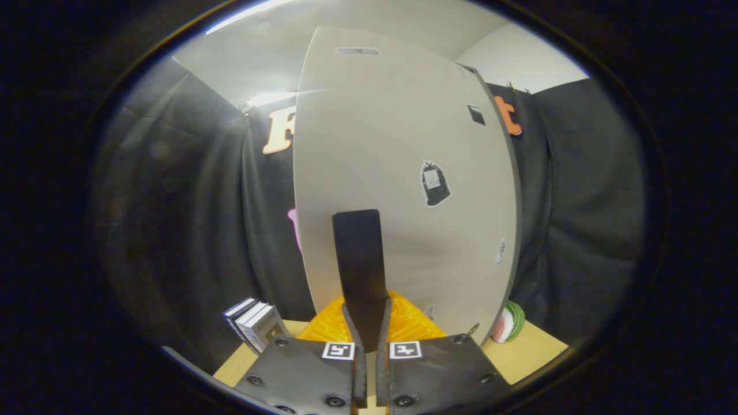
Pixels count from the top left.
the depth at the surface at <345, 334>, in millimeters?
81 mm
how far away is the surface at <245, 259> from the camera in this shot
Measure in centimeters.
76.8 cm
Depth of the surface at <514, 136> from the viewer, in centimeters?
65.5 cm
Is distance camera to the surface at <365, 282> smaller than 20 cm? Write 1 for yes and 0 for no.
1
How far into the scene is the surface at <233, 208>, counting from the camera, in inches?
29.6 in
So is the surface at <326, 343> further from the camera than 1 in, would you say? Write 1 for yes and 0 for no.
1
